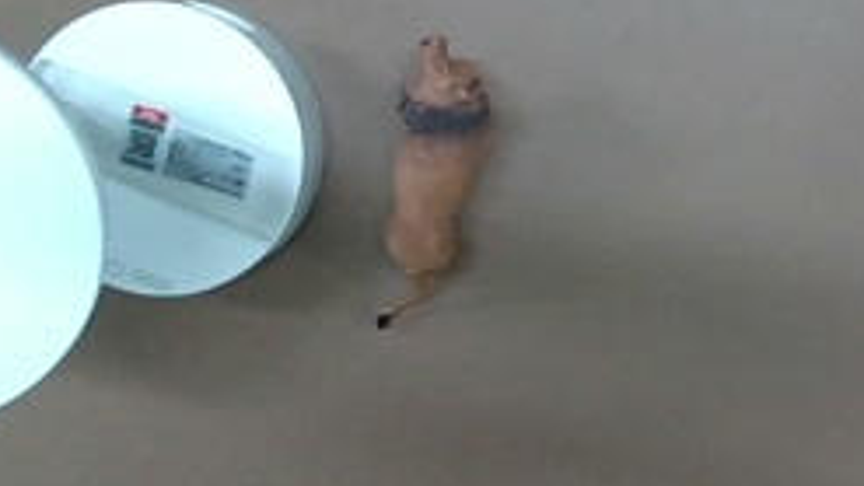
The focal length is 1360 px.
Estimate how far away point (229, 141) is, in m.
0.537
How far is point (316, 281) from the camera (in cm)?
57.6
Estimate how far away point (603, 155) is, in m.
0.564
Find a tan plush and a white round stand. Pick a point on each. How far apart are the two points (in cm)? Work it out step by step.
Tan plush: at (442, 99), depth ~ 48.6 cm
White round stand: at (194, 106), depth ~ 53.2 cm
Gap in the image plane ~ 10.3 cm
Depth gap = 53.2 - 48.6 = 4.6 cm
Total distance = sqrt(gap in the image plane**2 + depth gap**2) = sqrt(10.3**2 + 4.6**2) = 11.3 cm
